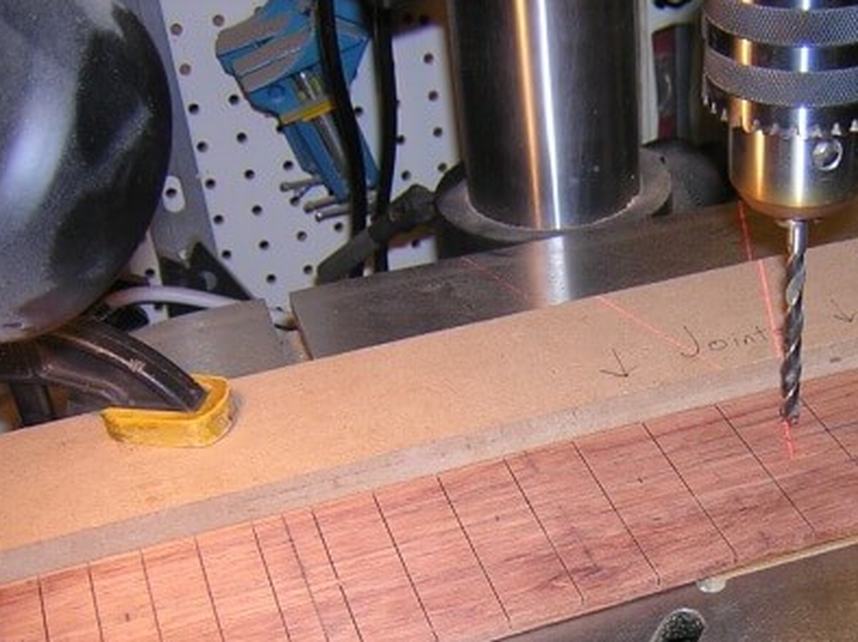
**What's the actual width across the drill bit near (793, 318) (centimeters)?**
The width of the drill bit near (793, 318) is 0.8 cm.

